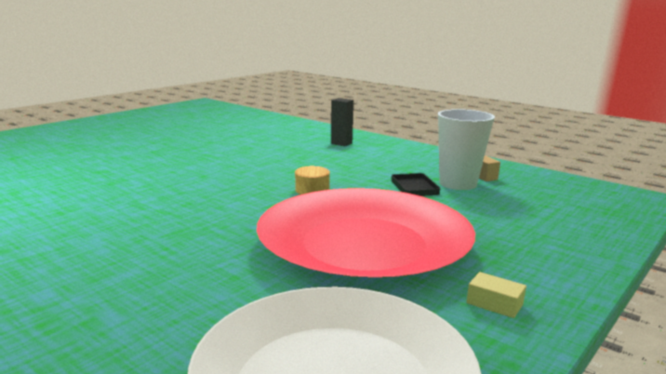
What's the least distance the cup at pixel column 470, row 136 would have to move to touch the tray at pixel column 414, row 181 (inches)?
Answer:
0.6
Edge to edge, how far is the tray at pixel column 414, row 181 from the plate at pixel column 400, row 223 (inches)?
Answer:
2.1
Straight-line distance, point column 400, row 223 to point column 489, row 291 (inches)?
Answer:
7.7
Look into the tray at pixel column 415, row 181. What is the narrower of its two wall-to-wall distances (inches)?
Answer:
1.9
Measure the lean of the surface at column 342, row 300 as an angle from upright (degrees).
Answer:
51
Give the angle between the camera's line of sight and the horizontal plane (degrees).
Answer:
19
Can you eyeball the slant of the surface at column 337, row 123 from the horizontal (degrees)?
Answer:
90
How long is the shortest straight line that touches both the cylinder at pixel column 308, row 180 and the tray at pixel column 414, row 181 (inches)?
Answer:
3.9
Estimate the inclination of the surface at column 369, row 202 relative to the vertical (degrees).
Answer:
64
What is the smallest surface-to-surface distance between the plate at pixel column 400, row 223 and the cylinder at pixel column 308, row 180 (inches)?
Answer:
1.7
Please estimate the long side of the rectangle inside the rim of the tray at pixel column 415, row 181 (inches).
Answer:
2.8
